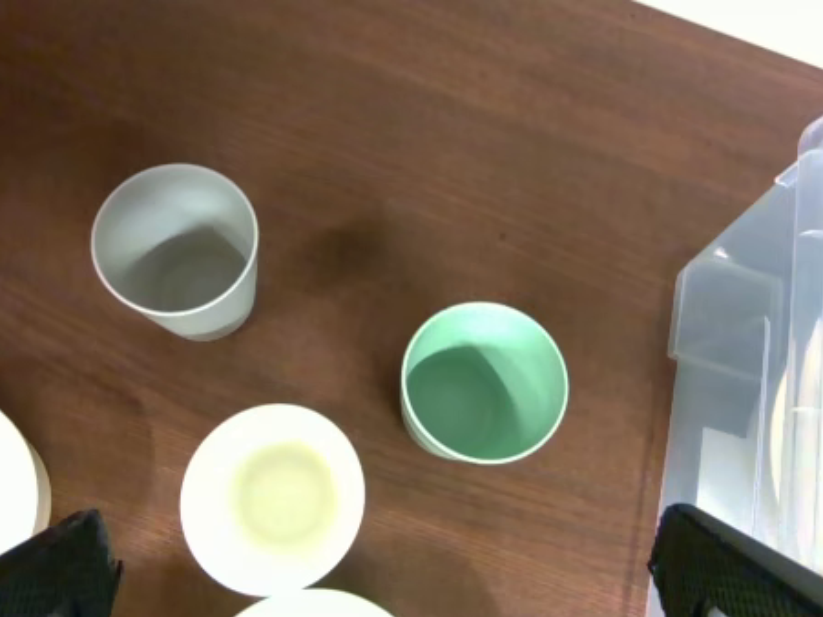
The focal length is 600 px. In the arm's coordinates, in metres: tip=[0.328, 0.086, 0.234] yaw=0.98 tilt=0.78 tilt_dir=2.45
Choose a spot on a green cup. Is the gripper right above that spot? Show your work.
Green cup: pixel (484, 373)
Spot straight below the gripper: (346, 532)
Offset right in the picture ~ 0.080 m
Offset up in the picture ~ 0.090 m
Picture right, in the arm's axes = (cos(yaw), sin(yaw)) = (cos(0.98), sin(0.98)) = (0.557, 0.830)
Picture up, in the arm's axes = (-sin(yaw), cos(yaw)) = (-0.830, 0.557)
Move = offset right * picture right + offset up * picture up = 0.080 * (0.557, 0.830) + 0.090 * (-0.830, 0.557) = (-0.030, 0.117) m
Goal = tip + move = (0.328, 0.086) + (-0.030, 0.117) = (0.298, 0.203) m
Length of the move = sqrt((-0.030)**2 + 0.117**2) = 0.121 m
Lined up (within 0.02 m)? 0.121 >= 0.02, so no
